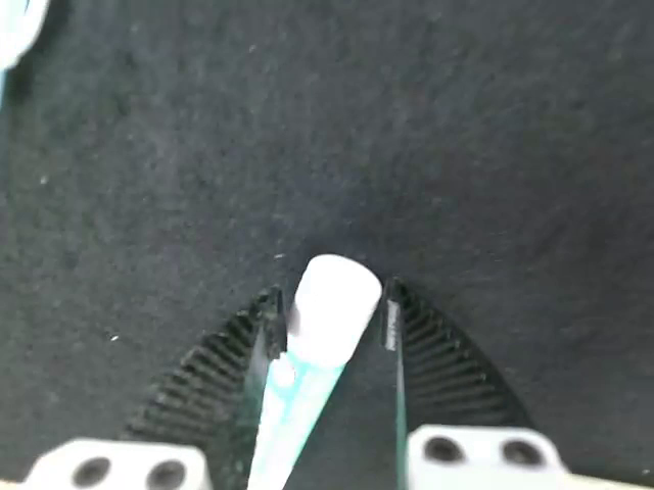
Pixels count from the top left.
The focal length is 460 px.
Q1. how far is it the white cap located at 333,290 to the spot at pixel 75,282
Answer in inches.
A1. 2.9 inches.

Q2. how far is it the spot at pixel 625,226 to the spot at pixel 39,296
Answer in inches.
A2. 6.2 inches.

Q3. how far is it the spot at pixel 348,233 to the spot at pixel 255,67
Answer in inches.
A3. 1.8 inches.

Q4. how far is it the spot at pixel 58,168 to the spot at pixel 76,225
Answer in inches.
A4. 0.6 inches.

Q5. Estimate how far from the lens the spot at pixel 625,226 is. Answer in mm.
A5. 114 millimetres.

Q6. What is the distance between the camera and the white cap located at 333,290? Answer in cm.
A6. 11.9 centimetres.

